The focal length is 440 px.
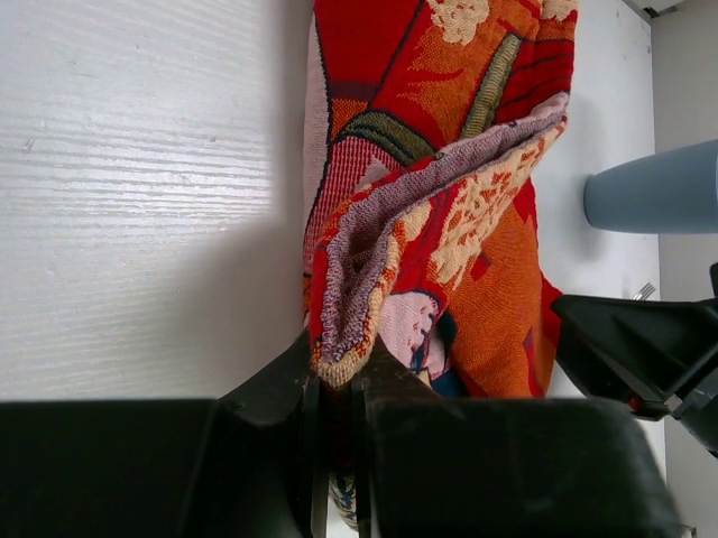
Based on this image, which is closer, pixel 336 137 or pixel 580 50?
pixel 336 137

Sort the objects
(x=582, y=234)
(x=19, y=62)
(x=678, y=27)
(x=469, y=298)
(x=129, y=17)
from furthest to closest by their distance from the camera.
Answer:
(x=678, y=27) → (x=582, y=234) → (x=469, y=298) → (x=129, y=17) → (x=19, y=62)

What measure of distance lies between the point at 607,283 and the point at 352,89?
376 mm

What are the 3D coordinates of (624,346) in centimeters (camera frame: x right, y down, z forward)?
(16.2, 4.4, 26.9)

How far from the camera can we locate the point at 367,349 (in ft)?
0.343

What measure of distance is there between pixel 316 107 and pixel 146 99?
0.225 ft

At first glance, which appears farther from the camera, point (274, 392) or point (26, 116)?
point (26, 116)

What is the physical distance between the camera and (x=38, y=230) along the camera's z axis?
14.3 centimetres

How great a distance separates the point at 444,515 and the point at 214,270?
6.42 inches

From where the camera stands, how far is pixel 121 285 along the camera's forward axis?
0.158 metres

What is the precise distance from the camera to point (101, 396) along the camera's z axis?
0.154 metres

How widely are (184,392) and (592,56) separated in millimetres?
480

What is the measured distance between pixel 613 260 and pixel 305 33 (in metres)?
0.395

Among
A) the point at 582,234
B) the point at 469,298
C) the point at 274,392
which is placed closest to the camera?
the point at 274,392

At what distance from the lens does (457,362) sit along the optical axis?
0.856 ft

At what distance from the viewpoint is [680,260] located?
592 millimetres

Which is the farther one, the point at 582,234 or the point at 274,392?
the point at 582,234

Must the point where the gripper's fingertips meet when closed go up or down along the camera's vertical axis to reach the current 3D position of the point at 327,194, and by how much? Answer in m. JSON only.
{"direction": "up", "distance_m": 0.051}

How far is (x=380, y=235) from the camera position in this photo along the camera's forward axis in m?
0.136

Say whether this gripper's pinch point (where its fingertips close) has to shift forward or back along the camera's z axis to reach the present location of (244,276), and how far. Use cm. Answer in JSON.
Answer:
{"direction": "forward", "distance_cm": 3.7}

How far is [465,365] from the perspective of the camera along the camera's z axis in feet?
0.849

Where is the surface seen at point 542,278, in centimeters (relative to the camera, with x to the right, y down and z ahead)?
(12.4, 0.2, 30.1)

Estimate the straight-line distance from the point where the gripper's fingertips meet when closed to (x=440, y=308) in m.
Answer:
0.067

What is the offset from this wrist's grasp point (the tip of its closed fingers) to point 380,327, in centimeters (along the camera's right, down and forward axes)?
(1.3, 0.4, 1.6)

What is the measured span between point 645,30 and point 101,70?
637mm

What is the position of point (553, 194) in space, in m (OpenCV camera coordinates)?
(0.165, -0.070, 0.377)

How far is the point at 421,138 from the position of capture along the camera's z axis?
200 millimetres
